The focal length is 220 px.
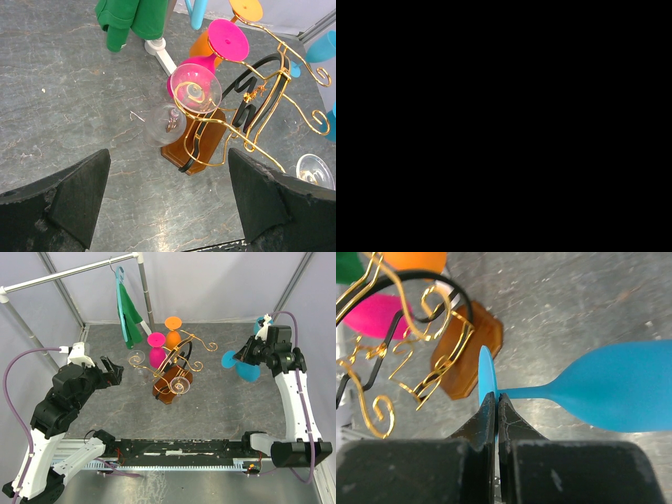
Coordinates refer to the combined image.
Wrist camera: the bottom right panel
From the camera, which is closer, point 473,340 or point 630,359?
point 630,359

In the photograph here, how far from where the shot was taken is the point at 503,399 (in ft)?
0.427

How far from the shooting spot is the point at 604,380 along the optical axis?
0.536 ft

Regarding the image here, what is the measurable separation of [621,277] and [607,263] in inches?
1.30

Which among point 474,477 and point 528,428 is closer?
point 474,477

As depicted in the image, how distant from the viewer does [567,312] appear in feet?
1.238

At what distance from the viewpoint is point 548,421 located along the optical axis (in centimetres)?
41.9

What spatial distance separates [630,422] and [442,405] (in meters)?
0.458

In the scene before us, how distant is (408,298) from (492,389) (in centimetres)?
52.0

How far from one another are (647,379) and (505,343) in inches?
12.23

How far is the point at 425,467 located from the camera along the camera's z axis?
0.104 feet

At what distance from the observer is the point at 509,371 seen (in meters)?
0.445

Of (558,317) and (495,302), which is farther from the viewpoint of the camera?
(495,302)

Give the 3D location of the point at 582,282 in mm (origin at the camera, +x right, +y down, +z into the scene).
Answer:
(130, -159, 361)

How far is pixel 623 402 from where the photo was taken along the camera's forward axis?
0.157m

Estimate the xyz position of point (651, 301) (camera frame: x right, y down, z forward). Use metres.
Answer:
(0.217, -0.112, 0.320)

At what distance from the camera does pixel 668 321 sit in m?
0.314
